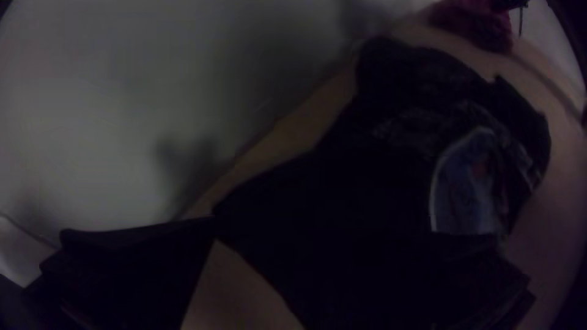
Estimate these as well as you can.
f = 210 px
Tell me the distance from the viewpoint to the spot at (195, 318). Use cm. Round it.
Around 27 cm.
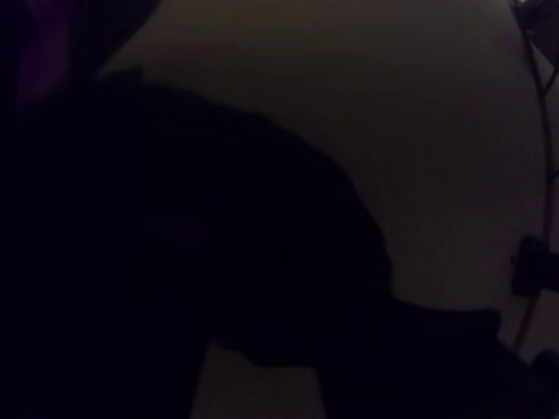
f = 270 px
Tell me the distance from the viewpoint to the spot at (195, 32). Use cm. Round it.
Around 13 cm.
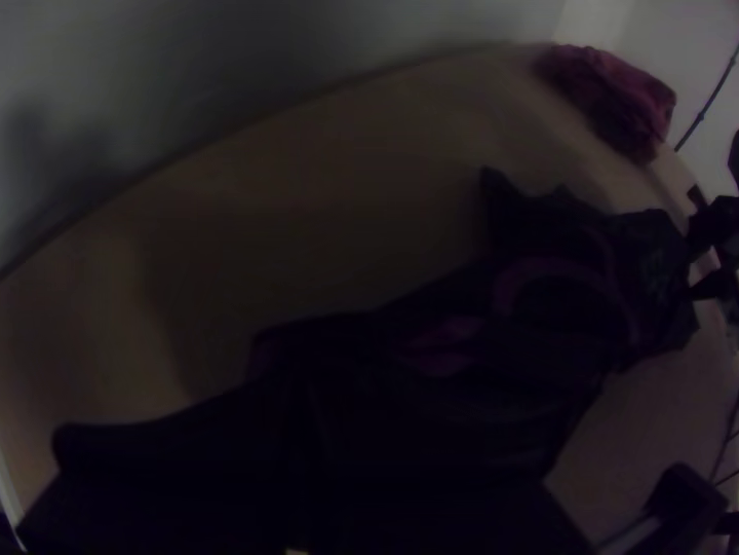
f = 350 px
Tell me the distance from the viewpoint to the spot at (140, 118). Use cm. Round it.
Around 36 cm.
